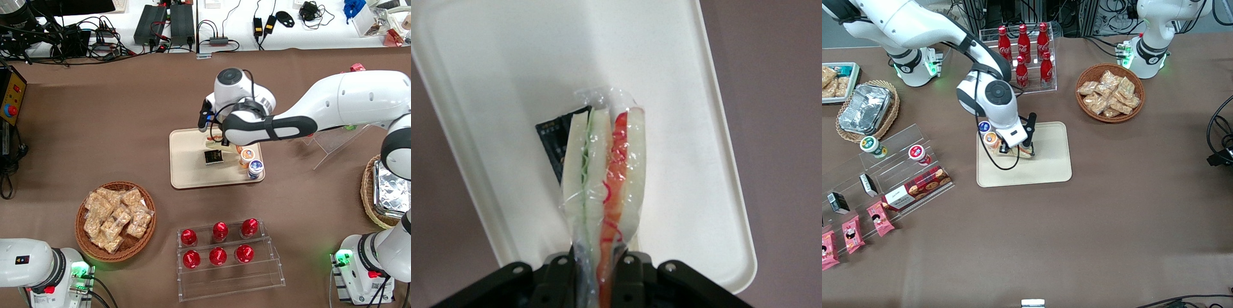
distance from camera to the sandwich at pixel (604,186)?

Roughly 14.2 cm

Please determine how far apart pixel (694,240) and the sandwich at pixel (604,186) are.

Roughly 17.3 cm

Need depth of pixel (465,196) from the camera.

Roughly 26.4 cm

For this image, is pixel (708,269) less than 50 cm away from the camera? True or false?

True

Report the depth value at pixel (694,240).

Roughly 26.9 cm

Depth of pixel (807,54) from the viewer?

Roughly 23.8 cm

